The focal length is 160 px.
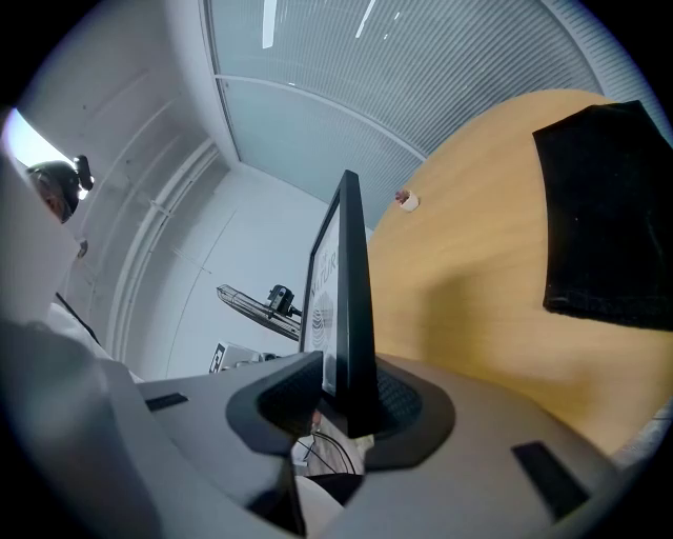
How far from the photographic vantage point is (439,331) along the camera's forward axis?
227mm

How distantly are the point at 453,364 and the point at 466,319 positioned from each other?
0.068 meters

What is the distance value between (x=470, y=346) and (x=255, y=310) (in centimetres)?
111.1

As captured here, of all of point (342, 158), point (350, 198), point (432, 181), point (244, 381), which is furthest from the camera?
point (342, 158)

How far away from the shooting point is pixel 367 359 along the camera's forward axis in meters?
0.090

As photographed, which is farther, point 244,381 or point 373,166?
point 373,166

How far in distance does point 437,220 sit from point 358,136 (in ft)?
3.212

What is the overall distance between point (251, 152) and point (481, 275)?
2132 mm

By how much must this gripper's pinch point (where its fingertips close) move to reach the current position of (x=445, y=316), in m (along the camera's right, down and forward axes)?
(0.186, 0.020, 0.123)

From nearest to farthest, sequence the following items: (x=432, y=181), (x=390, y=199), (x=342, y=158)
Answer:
(x=432, y=181), (x=342, y=158), (x=390, y=199)

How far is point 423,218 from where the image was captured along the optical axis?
435 millimetres

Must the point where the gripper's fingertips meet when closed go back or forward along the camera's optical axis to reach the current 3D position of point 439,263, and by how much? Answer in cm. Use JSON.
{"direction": "forward", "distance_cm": 19.3}

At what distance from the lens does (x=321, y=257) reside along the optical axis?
0.165 metres

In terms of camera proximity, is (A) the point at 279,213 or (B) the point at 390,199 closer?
(B) the point at 390,199

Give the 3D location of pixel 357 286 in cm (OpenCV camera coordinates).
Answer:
(1.3, 1.0, 10.5)

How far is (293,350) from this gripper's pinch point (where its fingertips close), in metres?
1.910

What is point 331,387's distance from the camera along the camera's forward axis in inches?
3.82

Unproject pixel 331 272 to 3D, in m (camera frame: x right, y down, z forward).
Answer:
(-0.005, 0.000, 0.137)

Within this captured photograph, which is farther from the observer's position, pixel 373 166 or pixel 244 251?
pixel 244 251

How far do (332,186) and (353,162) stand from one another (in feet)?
1.439

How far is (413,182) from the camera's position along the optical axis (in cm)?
63.8

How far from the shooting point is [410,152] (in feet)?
2.779

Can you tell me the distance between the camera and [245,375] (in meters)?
0.065

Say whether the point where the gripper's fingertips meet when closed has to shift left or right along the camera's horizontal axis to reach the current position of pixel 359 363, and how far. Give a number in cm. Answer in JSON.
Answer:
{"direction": "right", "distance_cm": 2.0}

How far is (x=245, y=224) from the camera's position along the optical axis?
1.747m

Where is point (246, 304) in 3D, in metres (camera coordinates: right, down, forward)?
(-0.613, 0.218, 0.969)

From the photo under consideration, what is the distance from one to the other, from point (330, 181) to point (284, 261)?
1.013 metres
